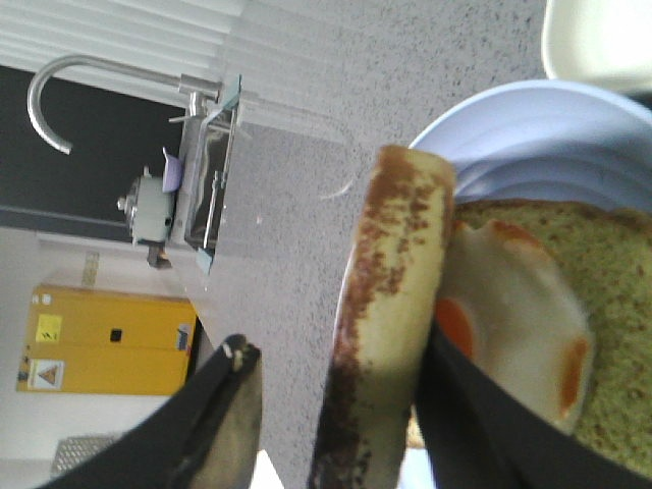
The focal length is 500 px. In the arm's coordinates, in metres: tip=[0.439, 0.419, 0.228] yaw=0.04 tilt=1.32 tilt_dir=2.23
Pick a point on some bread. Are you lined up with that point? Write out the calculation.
Bread: pixel (392, 305)
Where the gripper would land, going straight down: (559, 394)
Gap right in the image ≈ 0.030 m, ignoring height (the point only appears left of the landing spot because of the viewpoint)
Gap up in the image ≈ 0.004 m
Image right, in the arm's axes = (cos(yaw), sin(yaw)) = (cos(0.04), sin(0.04)) = (0.999, 0.040)
Image up, in the arm's axes = (-sin(yaw), cos(yaw)) = (-0.040, 0.999)
Move = gap right × image right + gap up × image up = 0.030 × (0.999, 0.040) + 0.004 × (-0.040, 0.999) = (0.030, 0.005) m
New position = tip + move = (0.439, 0.419) + (0.030, 0.005) = (0.469, 0.424) m
Length of the move = √(0.030² + 0.005²) = 0.030 m
Lined up (within 0.02 m)? 0.030 ≥ 0.02, so no
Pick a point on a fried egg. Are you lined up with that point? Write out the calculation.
Fried egg: pixel (509, 316)
Where the gripper would land, going straight down: (559, 394)
Gap right in the image ≈ -0.010 m
Gap up in the image ≈ 0.026 m
Image right, in the arm's axes = (cos(yaw), sin(yaw)) = (cos(0.04), sin(0.04)) = (0.999, 0.040)
Image up, in the arm's axes = (-sin(yaw), cos(yaw)) = (-0.040, 0.999)
Move = gap right × image right + gap up × image up = -0.010 × (0.999, 0.040) + 0.026 × (-0.040, 0.999) = (-0.011, 0.026) m
New position = tip + move = (0.439, 0.419) + (-0.011, 0.026) = (0.428, 0.445) m
Length of the move = √((-0.011)² + 0.026²) = 0.028 m
Lined up (within 0.02 m)? 0.028 ≥ 0.02, so no
